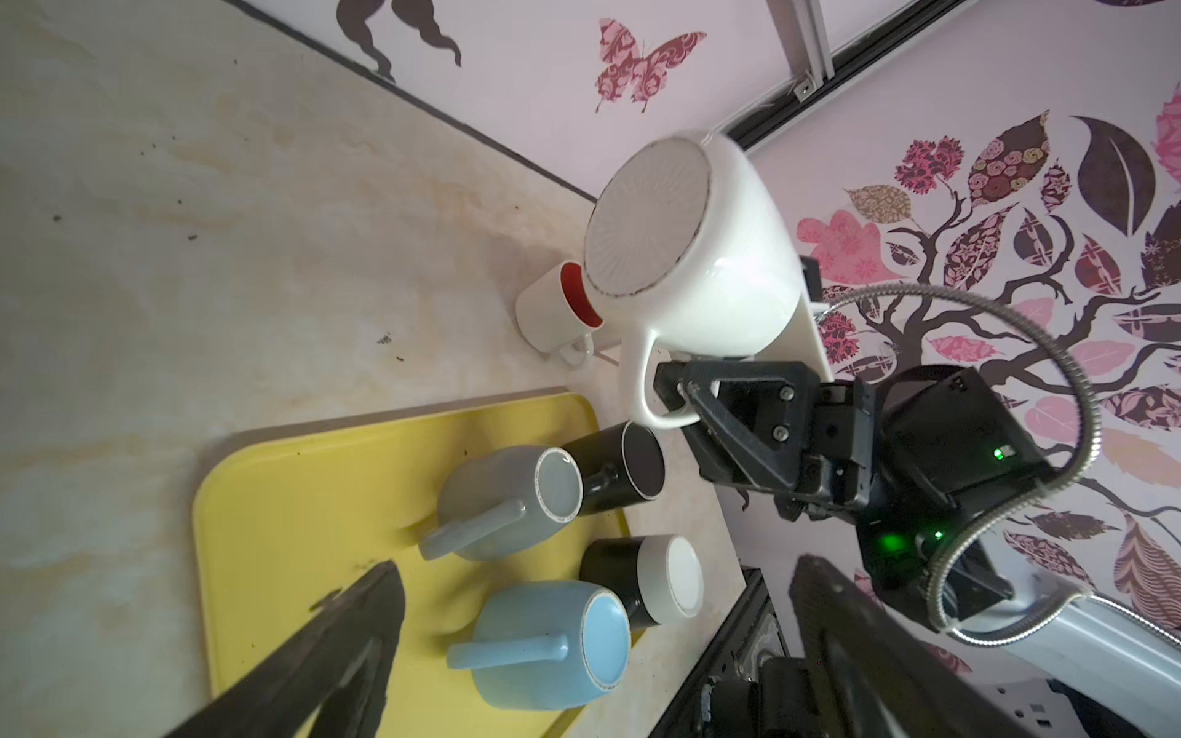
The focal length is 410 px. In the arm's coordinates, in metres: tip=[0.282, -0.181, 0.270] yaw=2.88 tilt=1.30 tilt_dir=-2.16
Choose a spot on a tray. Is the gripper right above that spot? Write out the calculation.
Tray: at (317, 505)
Where the gripper would land: (246, 657)
Gap right in the image ≈ 0.004 m
Gap up in the image ≈ 0.079 m
Image right, in the arm's axes = (cos(yaw), sin(yaw)) = (cos(2.88), sin(2.88)) = (-0.966, 0.259)
Image up, in the arm's axes = (-sin(yaw), cos(yaw)) = (-0.259, -0.966)
Move = gap right × image right + gap up × image up = 0.004 × (-0.966, 0.259) + 0.079 × (-0.259, -0.966) = (-0.024, -0.075) m
Goal = tip + move = (0.282, -0.181) + (-0.024, -0.075) = (0.258, -0.256) m
Length of the move = √((-0.024)² + (-0.075)²) = 0.079 m
Lined up (within 0.02 m)? 0.079 ≥ 0.02, so no
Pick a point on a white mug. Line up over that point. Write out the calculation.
White mug: at (691, 259)
Where the gripper would land: (246, 657)
Gap right in the image ≈ 0.027 m
Gap up in the image ≈ 0.112 m
Image right, in the arm's axes = (cos(yaw), sin(yaw)) = (cos(2.88), sin(2.88)) = (-0.966, 0.259)
Image up, in the arm's axes = (-sin(yaw), cos(yaw)) = (-0.259, -0.966)
Move = gap right × image right + gap up × image up = 0.027 × (-0.966, 0.259) + 0.112 × (-0.259, -0.966) = (-0.055, -0.101) m
Goal = tip + move = (0.282, -0.181) + (-0.055, -0.101) = (0.227, -0.282) m
Length of the move = √((-0.055)² + (-0.101)²) = 0.115 m
Lined up to begin with (within 0.02 m)? 0.115 ≥ 0.02, so no
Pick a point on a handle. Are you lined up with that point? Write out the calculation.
Handle: at (457, 534)
Where the gripper would land: (246, 657)
Gap right in the image ≈ 0.081 m
Gap up in the image ≈ 0.068 m
Image right, in the arm's axes = (cos(yaw), sin(yaw)) = (cos(2.88), sin(2.88)) = (-0.966, 0.259)
Image up, in the arm's axes = (-sin(yaw), cos(yaw)) = (-0.259, -0.966)
Move = gap right × image right + gap up × image up = 0.081 × (-0.966, 0.259) + 0.068 × (-0.259, -0.966) = (-0.096, -0.045) m
Goal = tip + move = (0.282, -0.181) + (-0.096, -0.045) = (0.186, -0.226) m
Length of the move = √((-0.096)² + (-0.045)²) = 0.106 m
Lined up (within 0.02 m)? 0.106 ≥ 0.02, so no
